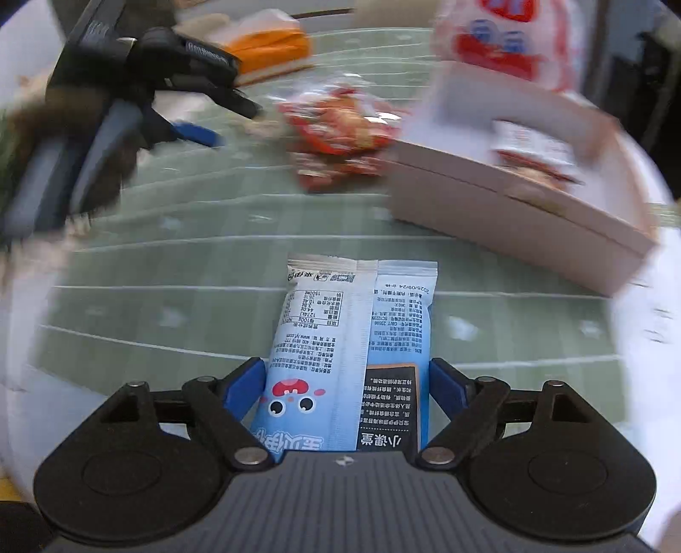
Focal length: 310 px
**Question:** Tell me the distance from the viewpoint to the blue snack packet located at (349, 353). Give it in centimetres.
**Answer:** Looks like 13.1cm.

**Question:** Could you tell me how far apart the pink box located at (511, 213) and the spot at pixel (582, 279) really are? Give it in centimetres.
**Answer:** It's about 8.0cm.

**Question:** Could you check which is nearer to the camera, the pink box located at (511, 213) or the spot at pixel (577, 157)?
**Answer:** The nearer one is the pink box located at (511, 213).

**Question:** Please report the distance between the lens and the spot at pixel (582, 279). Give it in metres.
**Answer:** It's 0.186m away.

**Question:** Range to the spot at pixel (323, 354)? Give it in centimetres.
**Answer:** The depth is 13.2cm.

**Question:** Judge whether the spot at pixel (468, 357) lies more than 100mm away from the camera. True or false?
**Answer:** True

